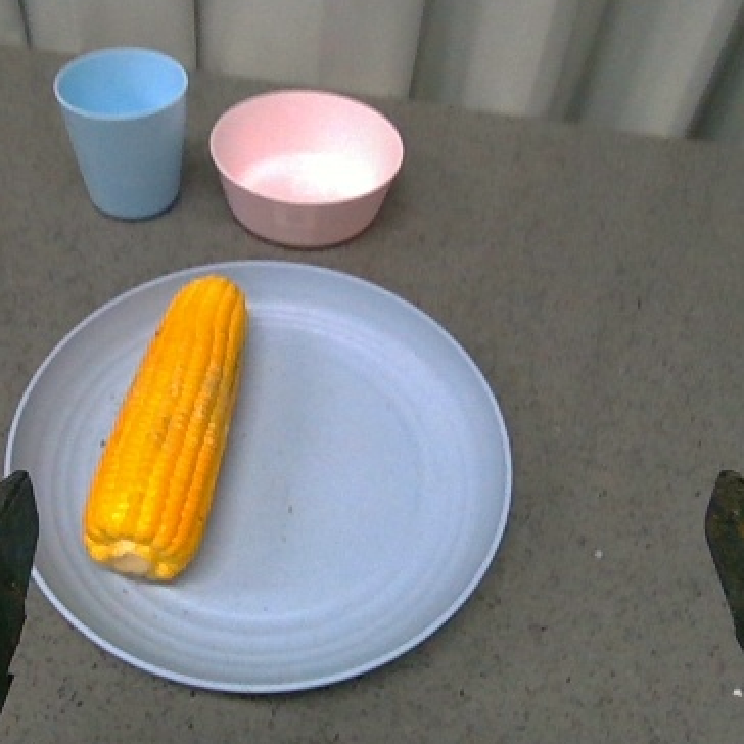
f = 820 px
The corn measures 4.8cm across.
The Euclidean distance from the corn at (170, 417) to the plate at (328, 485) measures 8.5cm.
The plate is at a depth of 38.1cm.
